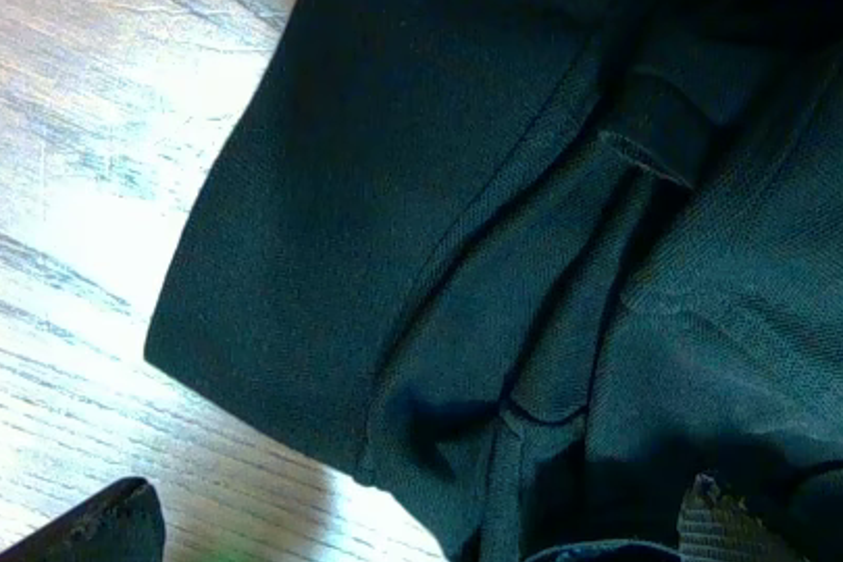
gripper to the garment at x=633, y=236: go left or go right?

Right

How far is it, along the gripper's heading, from the fingertips to the garment at x=633, y=236? Round it.

~7 cm

